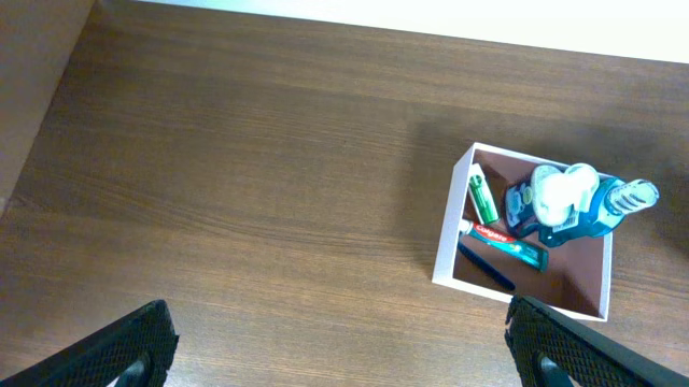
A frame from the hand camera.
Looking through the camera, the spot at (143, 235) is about 0.537 metres away.
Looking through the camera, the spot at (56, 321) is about 0.501 metres away.
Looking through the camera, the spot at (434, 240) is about 0.530 metres away.
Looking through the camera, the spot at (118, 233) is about 0.538 metres away.
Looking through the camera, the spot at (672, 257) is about 0.516 metres away.
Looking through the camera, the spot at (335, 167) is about 0.566 metres away.
